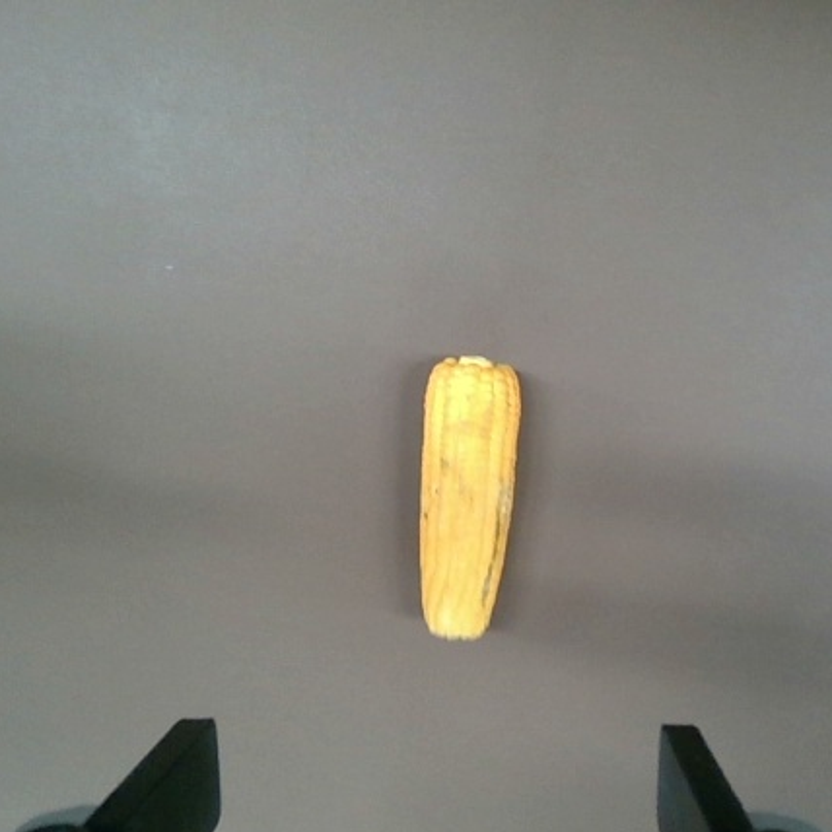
- the corn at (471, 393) distance from fingertips: 23.5 cm
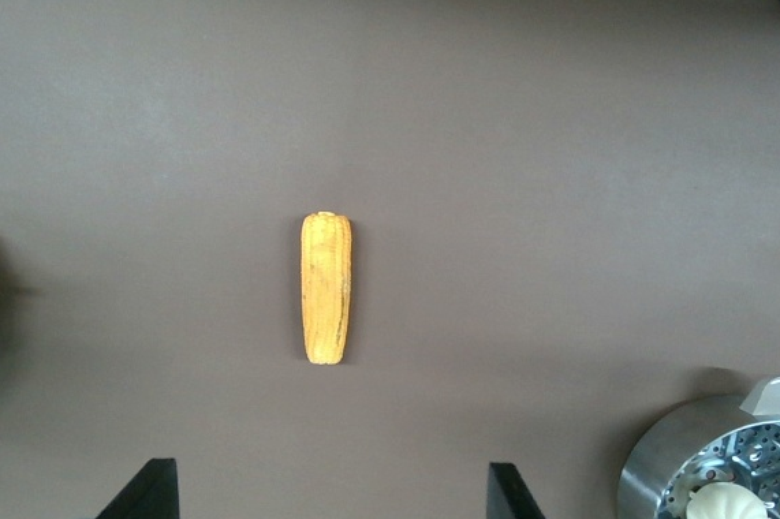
- the corn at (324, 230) distance from fingertips: 36.9 cm
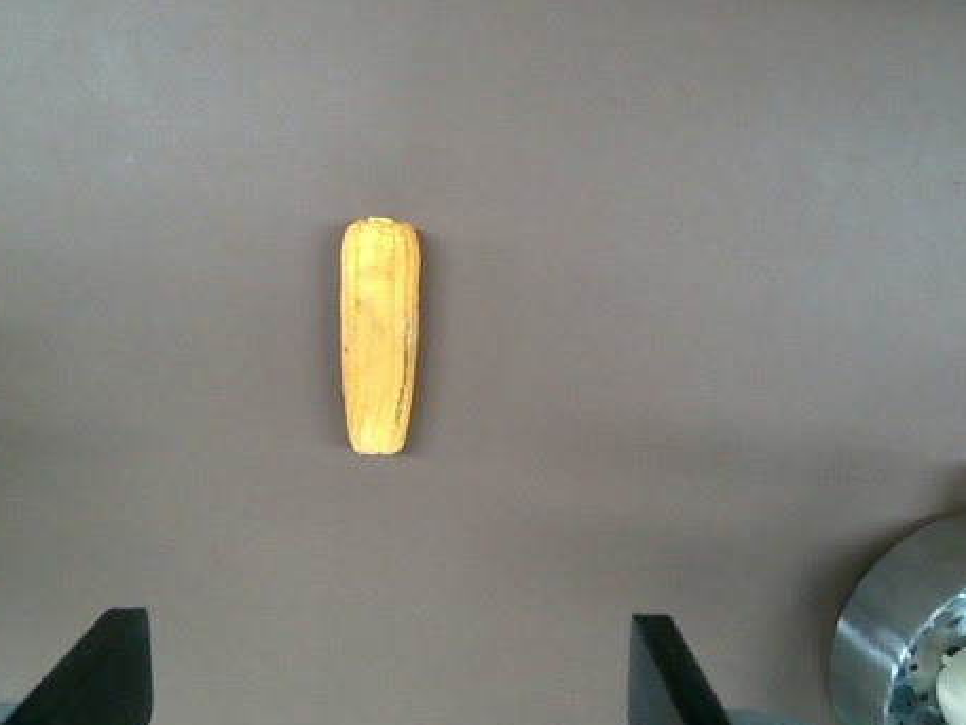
- the corn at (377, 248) distance from fingertips: 36.6 cm
